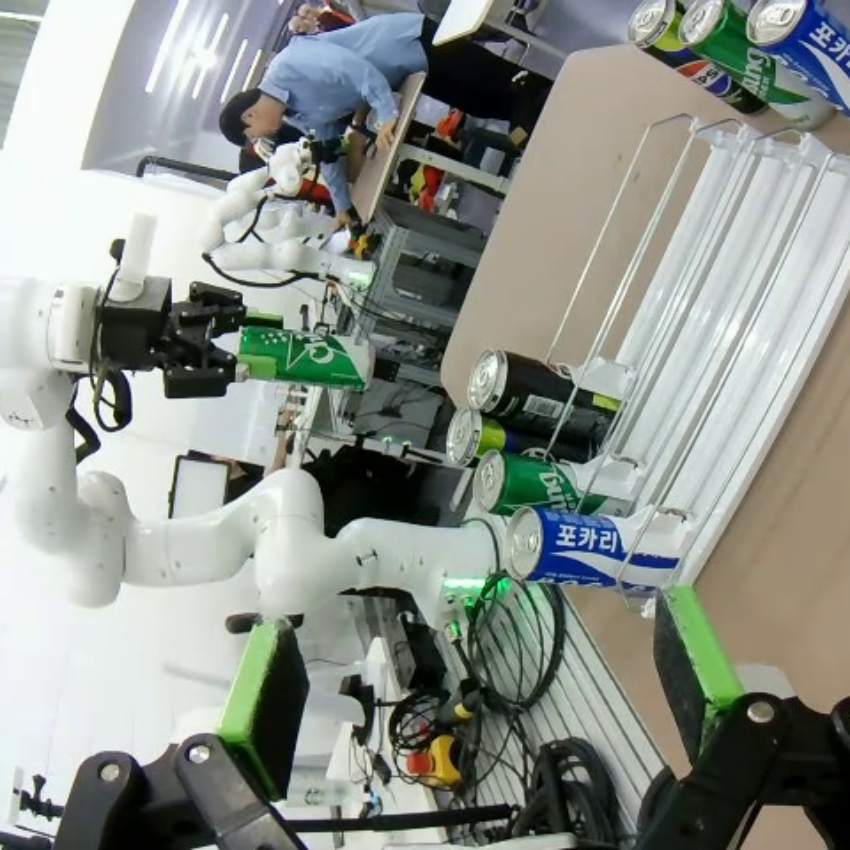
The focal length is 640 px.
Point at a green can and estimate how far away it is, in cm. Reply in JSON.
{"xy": [512, 482], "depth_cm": 49.6}
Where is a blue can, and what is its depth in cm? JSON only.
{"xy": [799, 34], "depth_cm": 31.0}
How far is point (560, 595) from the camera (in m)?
0.901
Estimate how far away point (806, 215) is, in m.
0.440
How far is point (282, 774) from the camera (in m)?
0.105
